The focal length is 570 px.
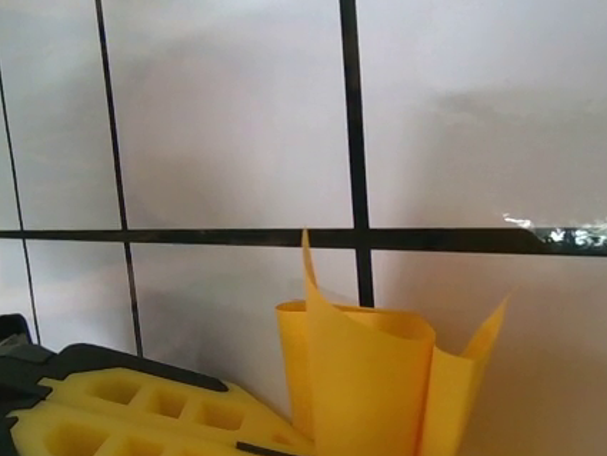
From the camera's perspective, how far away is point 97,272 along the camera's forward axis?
0.200 metres

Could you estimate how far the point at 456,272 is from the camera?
9.1cm

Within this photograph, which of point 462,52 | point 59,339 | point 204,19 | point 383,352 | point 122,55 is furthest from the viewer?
point 59,339

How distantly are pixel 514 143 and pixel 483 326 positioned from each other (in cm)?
2.8

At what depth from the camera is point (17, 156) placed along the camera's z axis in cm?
24.7

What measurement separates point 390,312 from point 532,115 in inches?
1.65

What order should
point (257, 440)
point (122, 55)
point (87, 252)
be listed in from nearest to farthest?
1. point (257, 440)
2. point (122, 55)
3. point (87, 252)

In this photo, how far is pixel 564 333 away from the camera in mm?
78

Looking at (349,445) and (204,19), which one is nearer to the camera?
(349,445)

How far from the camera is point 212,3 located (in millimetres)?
134

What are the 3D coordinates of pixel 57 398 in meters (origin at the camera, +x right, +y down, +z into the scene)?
(-0.050, 0.035, 0.117)

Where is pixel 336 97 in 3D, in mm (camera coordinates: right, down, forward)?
(6, -24, 108)

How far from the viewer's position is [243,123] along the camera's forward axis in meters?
0.130

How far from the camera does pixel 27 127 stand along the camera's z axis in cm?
23.4

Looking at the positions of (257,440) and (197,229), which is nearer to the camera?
(257,440)

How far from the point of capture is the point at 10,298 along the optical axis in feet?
0.921

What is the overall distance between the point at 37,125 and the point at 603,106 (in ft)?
0.683

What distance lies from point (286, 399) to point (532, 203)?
7.5cm

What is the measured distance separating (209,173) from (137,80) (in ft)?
0.136

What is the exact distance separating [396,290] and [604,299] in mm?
37

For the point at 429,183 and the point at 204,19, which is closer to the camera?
the point at 429,183

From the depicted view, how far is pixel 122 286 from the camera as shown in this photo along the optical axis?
7.34 inches

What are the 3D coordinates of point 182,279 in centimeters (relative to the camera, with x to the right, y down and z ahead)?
(-3.3, 1.4, 15.8)
